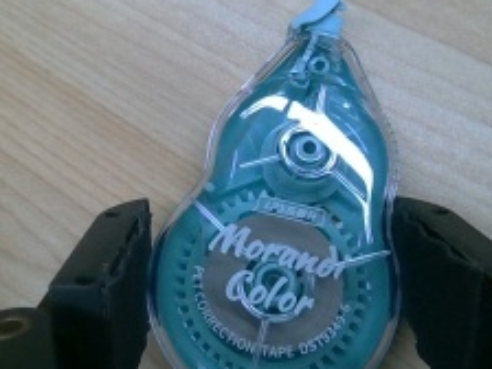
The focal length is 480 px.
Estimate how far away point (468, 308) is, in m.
0.07
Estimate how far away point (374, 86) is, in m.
0.12
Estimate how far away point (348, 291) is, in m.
0.08
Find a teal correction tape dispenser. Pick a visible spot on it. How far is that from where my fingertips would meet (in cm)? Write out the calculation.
Where the fingertips would meet: at (267, 227), depth ≈ 11.2 cm
Teal correction tape dispenser: at (273, 291), depth ≈ 8.3 cm
Ahead = object depth − fingertip depth = 8.3 − 11.2 = -2.9 cm
Right of the fingertips ≈ -0.1 cm
Down from the fingertips ≈ 0.9 cm
Distance = √(ahead² + right² + down²) = √((-2.9)² + (-0.1)² + 0.9²) = 3.0 cm
